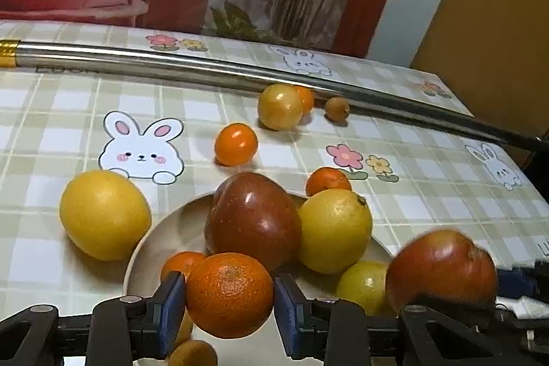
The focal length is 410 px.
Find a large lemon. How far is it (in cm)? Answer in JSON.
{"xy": [104, 215], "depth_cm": 22.2}
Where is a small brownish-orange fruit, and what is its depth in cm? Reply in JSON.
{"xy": [190, 364], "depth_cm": 18.5}
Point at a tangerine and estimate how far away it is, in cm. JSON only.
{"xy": [228, 294], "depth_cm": 13.8}
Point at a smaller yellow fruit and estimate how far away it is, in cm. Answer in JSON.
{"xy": [365, 284], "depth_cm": 23.3}
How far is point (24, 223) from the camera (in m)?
0.25
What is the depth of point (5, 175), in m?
0.28
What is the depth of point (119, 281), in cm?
24.1
